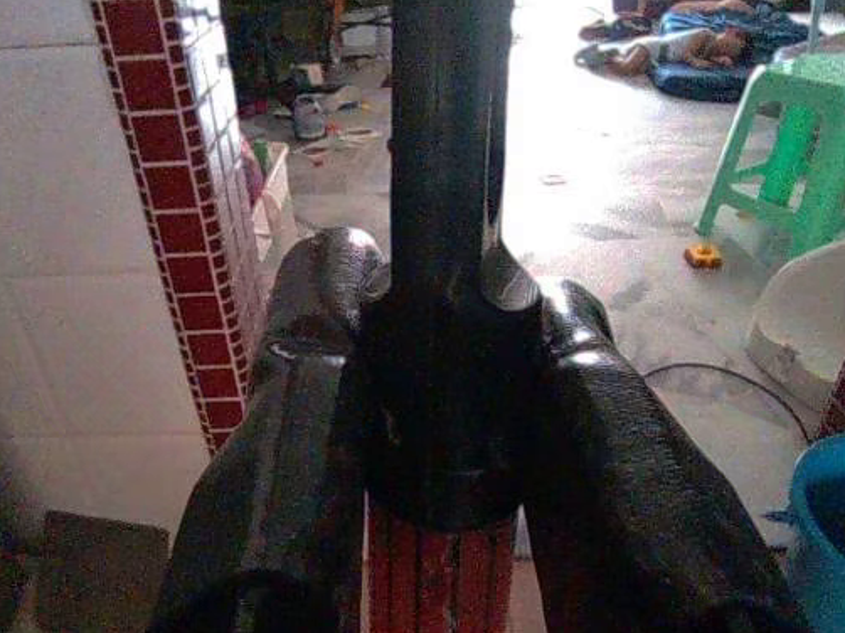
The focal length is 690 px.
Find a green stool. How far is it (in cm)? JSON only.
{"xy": [829, 93], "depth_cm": 140.9}
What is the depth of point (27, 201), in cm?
69.8
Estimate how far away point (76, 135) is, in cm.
65.7
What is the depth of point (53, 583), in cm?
90.3
